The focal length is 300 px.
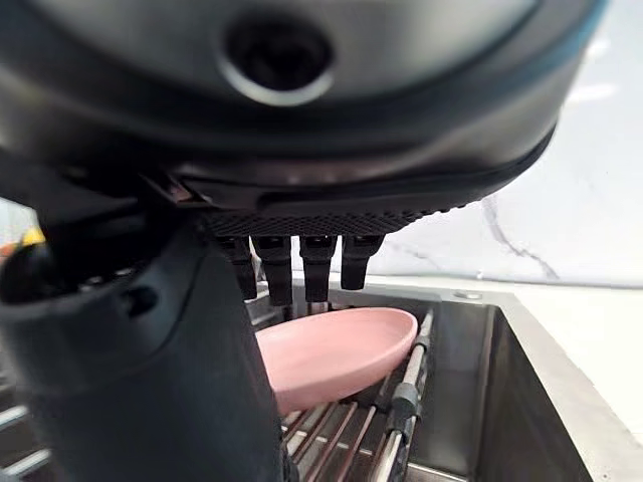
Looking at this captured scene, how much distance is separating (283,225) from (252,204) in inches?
0.73

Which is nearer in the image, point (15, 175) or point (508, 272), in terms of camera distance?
point (15, 175)

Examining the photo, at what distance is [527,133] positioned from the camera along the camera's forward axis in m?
0.06

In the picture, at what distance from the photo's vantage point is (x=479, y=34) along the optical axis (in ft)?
0.14

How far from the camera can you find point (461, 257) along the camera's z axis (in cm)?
47.0

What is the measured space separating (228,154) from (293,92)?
0.051 feet

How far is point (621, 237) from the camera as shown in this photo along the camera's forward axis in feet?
1.24

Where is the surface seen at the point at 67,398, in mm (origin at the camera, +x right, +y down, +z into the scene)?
(-38, 22, 46)

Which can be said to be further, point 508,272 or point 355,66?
point 508,272

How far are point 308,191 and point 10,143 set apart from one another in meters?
0.05

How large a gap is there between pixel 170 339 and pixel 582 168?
502 millimetres

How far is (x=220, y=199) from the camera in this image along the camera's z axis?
0.211 feet

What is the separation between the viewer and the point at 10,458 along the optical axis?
158 millimetres

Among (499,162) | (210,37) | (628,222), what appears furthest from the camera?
(628,222)

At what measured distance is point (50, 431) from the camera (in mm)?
49

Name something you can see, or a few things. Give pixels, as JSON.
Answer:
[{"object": "pink plate", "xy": [346, 352]}]

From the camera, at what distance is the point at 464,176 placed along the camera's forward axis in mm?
67

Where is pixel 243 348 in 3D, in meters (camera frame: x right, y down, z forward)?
(-0.018, 0.023, 0.072)
